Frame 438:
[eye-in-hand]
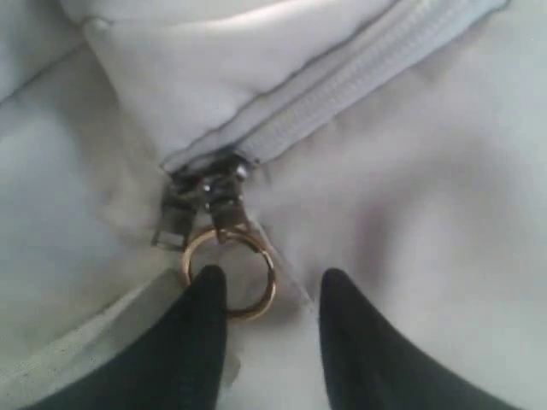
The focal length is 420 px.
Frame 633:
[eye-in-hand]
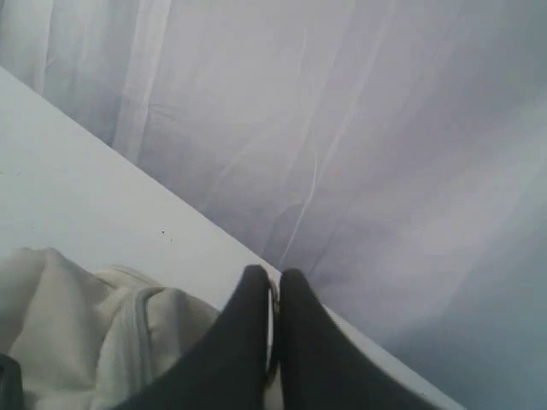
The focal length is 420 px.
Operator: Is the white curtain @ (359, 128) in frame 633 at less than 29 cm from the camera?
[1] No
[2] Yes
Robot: 1
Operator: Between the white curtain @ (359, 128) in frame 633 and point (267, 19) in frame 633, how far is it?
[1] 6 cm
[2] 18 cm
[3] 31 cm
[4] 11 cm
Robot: 2
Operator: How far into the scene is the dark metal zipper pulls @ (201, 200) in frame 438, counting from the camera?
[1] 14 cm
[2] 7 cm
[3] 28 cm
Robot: 1
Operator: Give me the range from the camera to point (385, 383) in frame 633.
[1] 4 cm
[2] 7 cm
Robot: 2
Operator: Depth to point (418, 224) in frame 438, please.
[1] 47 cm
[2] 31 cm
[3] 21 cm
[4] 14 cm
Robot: 4
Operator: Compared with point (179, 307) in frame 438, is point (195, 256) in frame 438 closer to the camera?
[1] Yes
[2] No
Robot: 2
